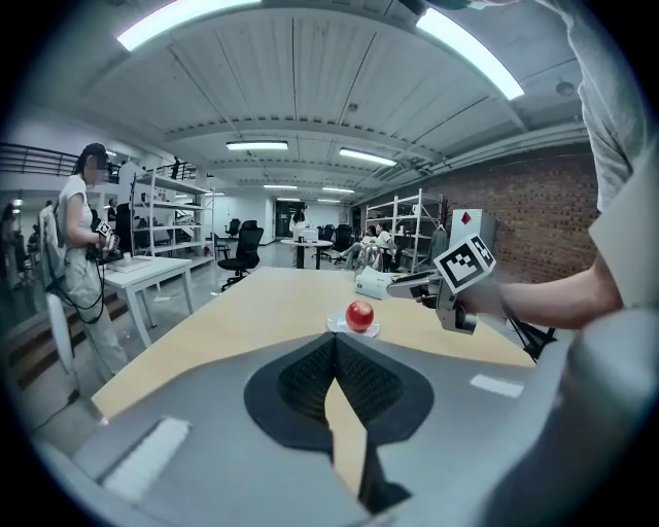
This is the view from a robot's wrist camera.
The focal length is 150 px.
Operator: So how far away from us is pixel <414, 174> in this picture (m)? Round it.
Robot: 3.51 m
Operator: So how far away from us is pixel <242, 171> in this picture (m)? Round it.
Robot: 4.07 m
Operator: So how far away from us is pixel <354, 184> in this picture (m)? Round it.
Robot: 4.93 m
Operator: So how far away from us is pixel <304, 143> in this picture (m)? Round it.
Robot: 2.86 m
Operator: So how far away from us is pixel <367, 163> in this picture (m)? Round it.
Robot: 3.72 m
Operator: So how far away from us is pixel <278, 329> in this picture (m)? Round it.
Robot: 0.39 m
